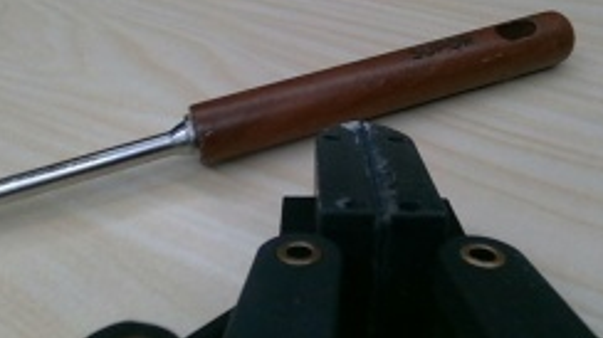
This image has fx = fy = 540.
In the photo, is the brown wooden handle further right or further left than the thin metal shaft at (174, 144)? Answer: right
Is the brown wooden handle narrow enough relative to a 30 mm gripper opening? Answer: yes
